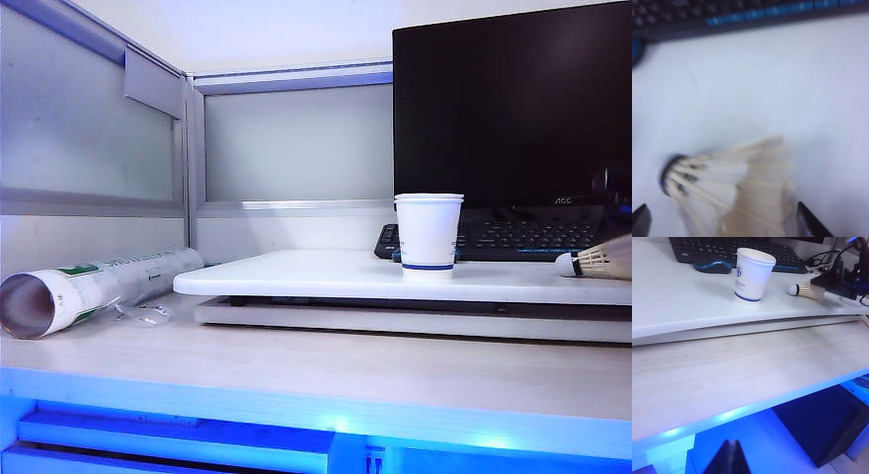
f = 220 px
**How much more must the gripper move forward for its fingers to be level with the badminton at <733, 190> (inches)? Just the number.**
1.3

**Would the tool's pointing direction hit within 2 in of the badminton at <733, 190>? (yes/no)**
yes

